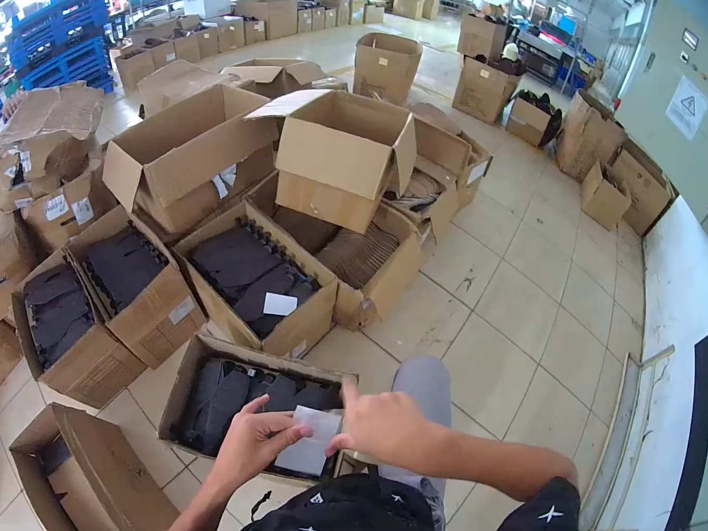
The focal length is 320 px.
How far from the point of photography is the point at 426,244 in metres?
1.41

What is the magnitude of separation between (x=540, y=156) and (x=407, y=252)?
1.93m

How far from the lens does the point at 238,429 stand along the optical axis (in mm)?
314

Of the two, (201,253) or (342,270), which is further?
(342,270)

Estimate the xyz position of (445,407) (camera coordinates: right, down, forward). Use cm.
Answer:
(20.9, 30.6, 63.9)

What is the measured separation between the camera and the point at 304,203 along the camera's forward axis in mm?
983

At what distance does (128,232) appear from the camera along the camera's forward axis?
0.97 metres

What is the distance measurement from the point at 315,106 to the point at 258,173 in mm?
367

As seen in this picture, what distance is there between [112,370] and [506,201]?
2.10 meters

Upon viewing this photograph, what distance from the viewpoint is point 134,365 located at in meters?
0.89

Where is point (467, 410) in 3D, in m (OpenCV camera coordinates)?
(0.430, 0.514, 1.042)

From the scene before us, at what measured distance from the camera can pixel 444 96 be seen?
2625mm

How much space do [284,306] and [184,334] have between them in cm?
42.4

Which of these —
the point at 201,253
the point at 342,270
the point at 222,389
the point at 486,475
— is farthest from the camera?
the point at 342,270

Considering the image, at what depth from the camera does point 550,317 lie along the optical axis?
1.34 meters

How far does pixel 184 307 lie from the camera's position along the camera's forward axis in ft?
3.10

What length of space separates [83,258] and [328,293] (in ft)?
3.02

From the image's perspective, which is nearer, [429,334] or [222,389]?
[222,389]

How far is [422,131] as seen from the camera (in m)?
1.23

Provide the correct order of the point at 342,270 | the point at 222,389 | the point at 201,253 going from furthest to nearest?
the point at 342,270
the point at 201,253
the point at 222,389

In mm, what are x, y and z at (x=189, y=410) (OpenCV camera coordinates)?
(-419, 375, 694)

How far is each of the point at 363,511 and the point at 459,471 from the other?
0.21m
